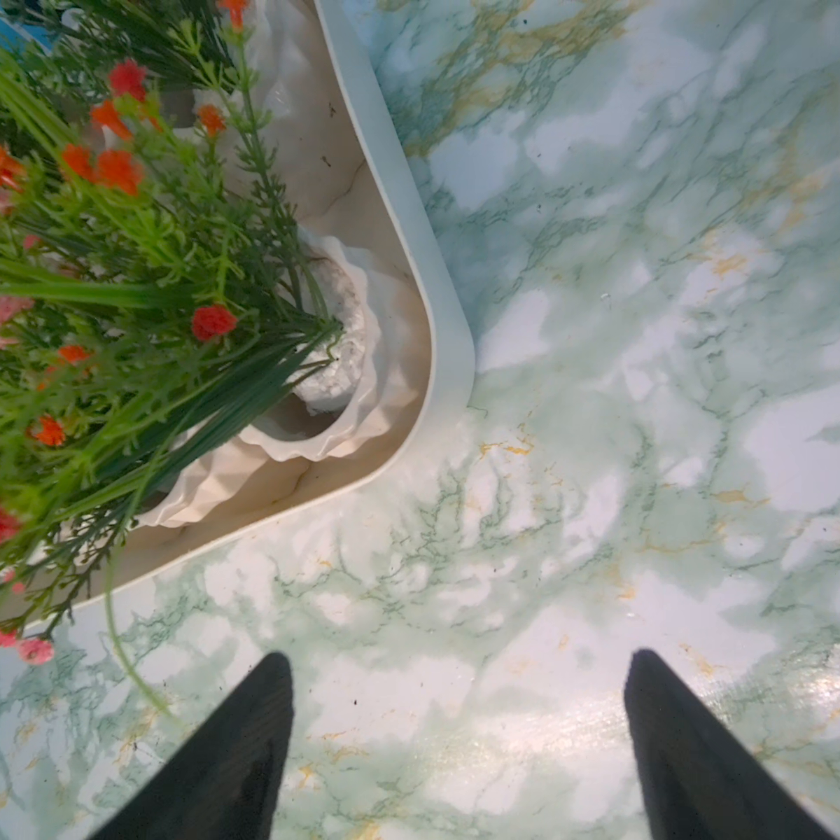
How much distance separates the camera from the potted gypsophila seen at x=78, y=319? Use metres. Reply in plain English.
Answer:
The distance between the lens and the potted gypsophila seen at x=78, y=319 is 0.126 m.
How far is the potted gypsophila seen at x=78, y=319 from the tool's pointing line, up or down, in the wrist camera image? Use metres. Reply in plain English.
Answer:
The vertical component of the potted gypsophila seen at x=78, y=319's offset from the gripper axis, in the wrist image, is 0.052 m up.
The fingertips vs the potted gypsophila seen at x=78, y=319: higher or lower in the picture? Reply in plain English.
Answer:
In the picture, the fingertips appear lower than the potted gypsophila seen at x=78, y=319.
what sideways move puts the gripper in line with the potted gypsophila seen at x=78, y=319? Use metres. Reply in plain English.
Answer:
The side-to-side move that centers the gripper on the potted gypsophila seen at x=78, y=319 is 0.100 m left.
